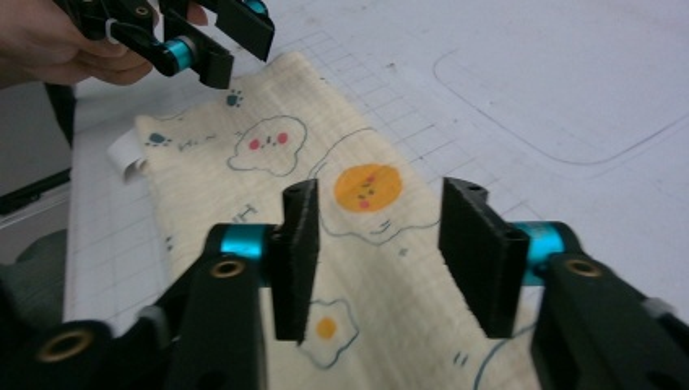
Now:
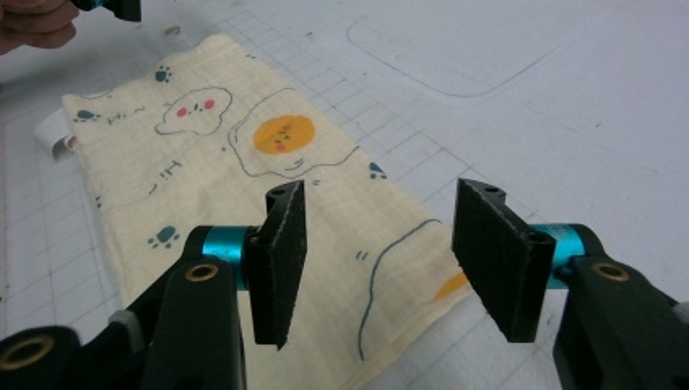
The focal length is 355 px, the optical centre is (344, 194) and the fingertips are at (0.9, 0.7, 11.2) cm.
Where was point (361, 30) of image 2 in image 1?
[449, 66]
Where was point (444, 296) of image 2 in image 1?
out of view
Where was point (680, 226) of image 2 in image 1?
out of view
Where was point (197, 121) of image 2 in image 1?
[270, 157]
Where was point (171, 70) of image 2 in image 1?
[242, 94]
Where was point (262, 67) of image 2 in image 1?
[339, 99]
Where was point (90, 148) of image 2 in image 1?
[161, 177]
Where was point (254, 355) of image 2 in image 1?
out of view
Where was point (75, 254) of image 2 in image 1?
[140, 297]
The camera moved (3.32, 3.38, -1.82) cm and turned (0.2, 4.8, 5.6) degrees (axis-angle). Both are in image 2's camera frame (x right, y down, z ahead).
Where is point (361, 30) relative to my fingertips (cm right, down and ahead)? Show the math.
Match in image 1: (449, 66)
Lens distortion: small
Corrected for the turn = (449, 66) rotated by (-0.2, -4.8, -5.6) degrees = (405, 62)
Parallax in x = 405 - 361 = 44 px
Pixels from centre = 405 - 344 = 61 px
Depth = (focal length * move right - pixels from centre * move ahead) / parallax = (355 * 3.32 - 61 * (-1.82)) / 44 = (1178.6 - (-111.02)) / 44 = 1289.62 / 44 = 29.3 cm
Right of the camera ~ 1.5 cm
Down from the camera ~ -13.7 cm
Offset = (right, down, depth) - fingertips = (1.5, -13.7, 29.3) - (0.9, 0.7, 11.2) = (0.6, -14.4, 18.1) cm
Would the fingertips close on that exact spot? no
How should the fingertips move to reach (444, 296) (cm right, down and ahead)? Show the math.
Match in image 1: out of view, so can't triangulate
Depth ~ 14.8 cm
Right of the camera = (x - centre x) * depth / focal length = (444 - 344) * 14.8 / 355 = 4.2 cm
Down from the camera = (y - centre y) * depth / focal length = (296 - 194) * 14.8 / 355 = 4.3 cm
Offset = (right, down, depth) - fingertips = (4.2, 4.3, 14.8) - (0.9, 0.7, 11.2) = (3.3, 3.6, 3.6) cm
Would the fingertips close on that exact spot? no
